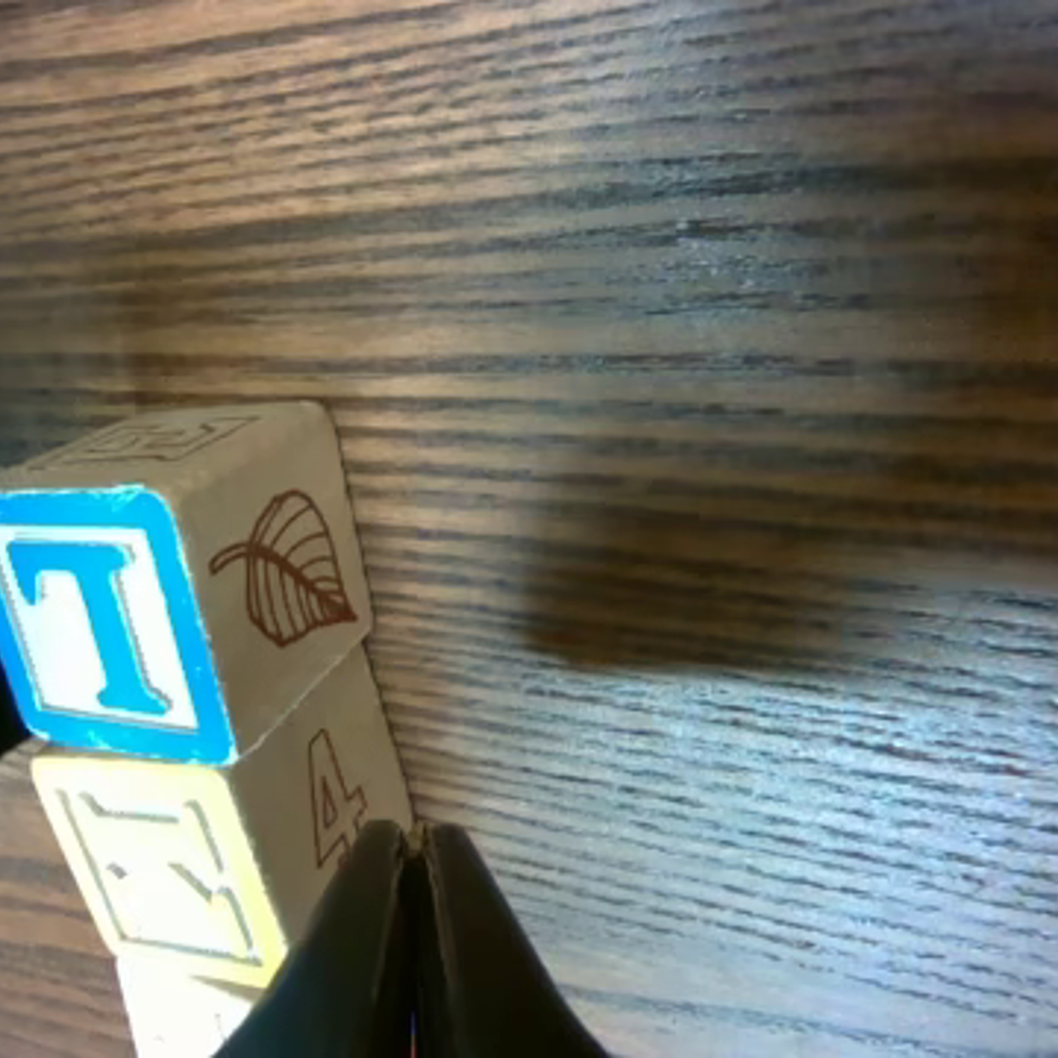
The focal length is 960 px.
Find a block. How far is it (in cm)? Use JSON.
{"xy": [166, 568], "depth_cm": 8.9}
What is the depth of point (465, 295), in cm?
9.9
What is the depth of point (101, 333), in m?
0.122
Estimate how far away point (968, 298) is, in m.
0.080
